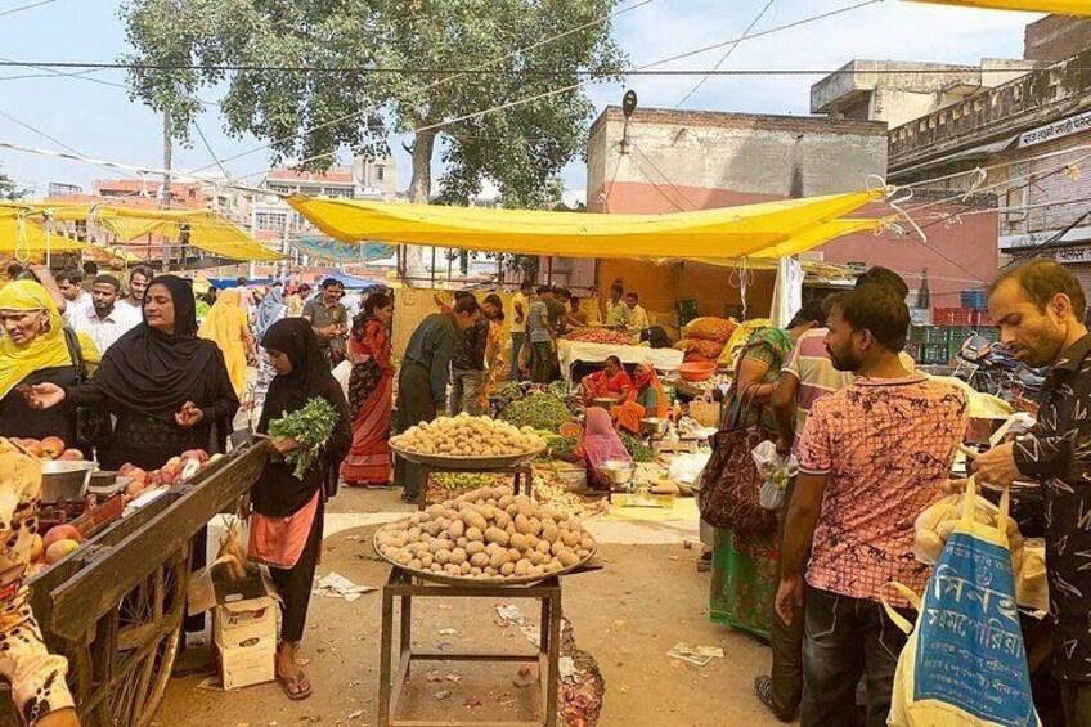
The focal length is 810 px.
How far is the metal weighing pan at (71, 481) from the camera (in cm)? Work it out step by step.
Opposite edges: (41, 468), (95, 468)
Physical size ≈ 20.2 cm
Size in the image = 95 − 41 = 54 px
Distance from the camera = focal length × physical size ÷ size in the image = 810 × 20.2 ÷ 54 = 303.0 cm
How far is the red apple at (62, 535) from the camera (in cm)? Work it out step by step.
Opposite edges: (42, 538), (81, 535)
Physical size ≈ 13.0 cm
Size in the image = √((81 − 42)² + (538 − 535)²) = 39 px
Distance from the camera = focal length × physical size ÷ size in the image = 810 × 13.0 ÷ 39 = 270.0 cm
